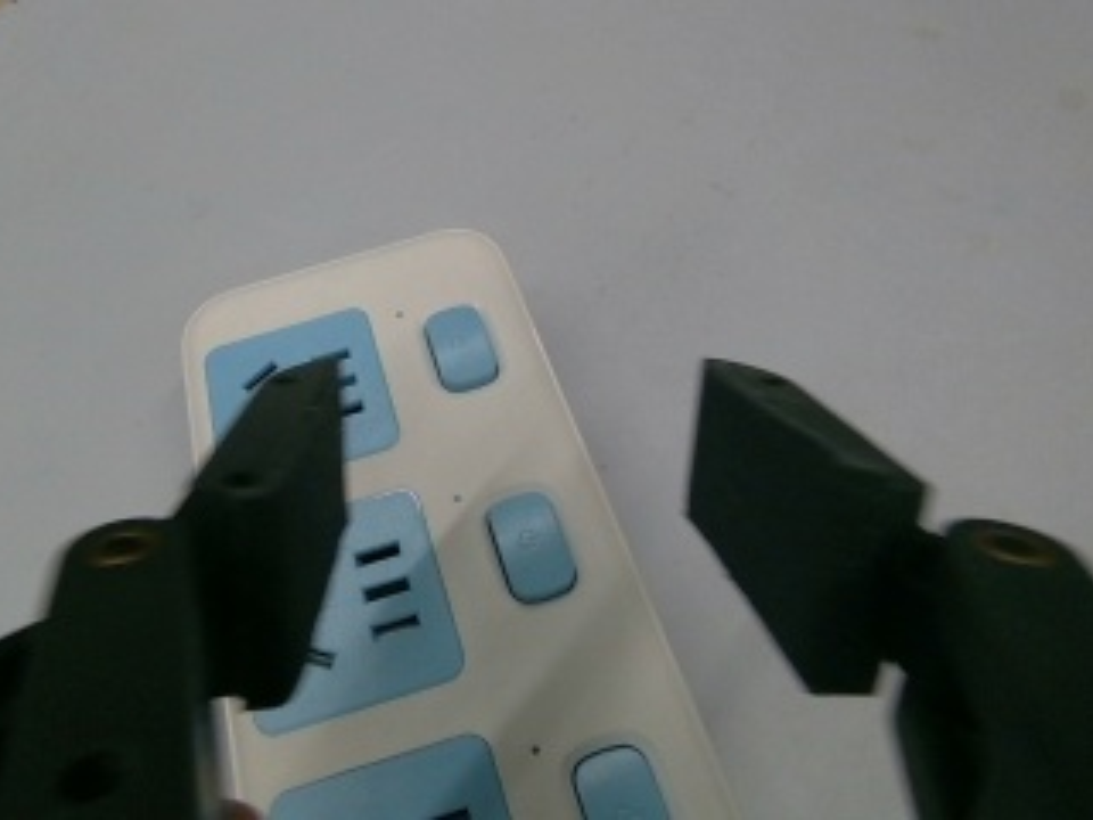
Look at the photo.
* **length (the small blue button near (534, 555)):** 0.02 meters
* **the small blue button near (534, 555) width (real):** 0.01 meters
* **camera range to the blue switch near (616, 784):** 0.11 meters
